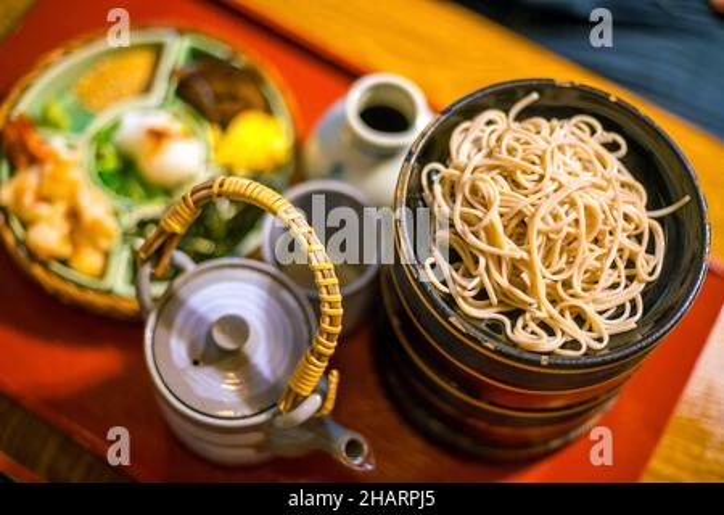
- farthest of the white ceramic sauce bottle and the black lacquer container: the white ceramic sauce bottle
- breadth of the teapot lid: 7.6 centimeters
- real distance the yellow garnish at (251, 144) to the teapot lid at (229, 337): 16.1 centimeters
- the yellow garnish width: 4.2 centimeters
